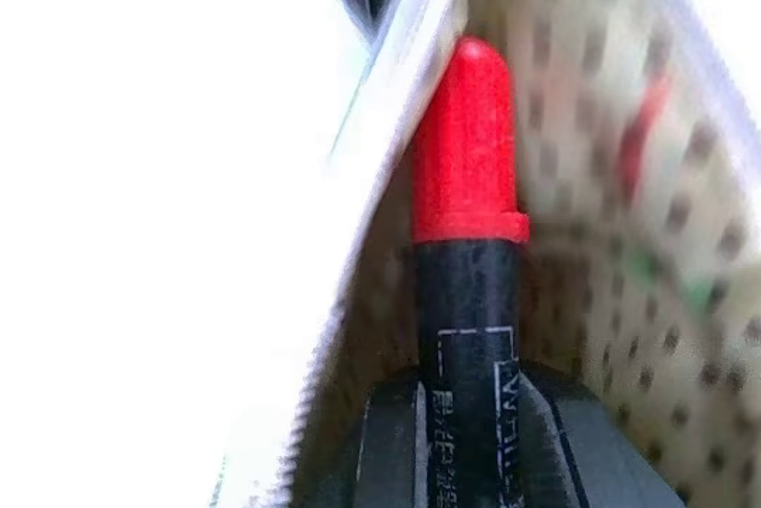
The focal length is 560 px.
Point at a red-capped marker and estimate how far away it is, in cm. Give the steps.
Location: (468, 309)
Edge pixels: (419, 357), (517, 357)
Span in pixels = 517 - 419 = 98 px
Physical span ≈ 1.6 cm
Distance from the camera = focal length * physical span / span in pixels = 560 * 1.6 / 98 = 9.1 cm
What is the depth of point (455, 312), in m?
0.087
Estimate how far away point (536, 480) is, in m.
0.080
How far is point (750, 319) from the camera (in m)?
0.072
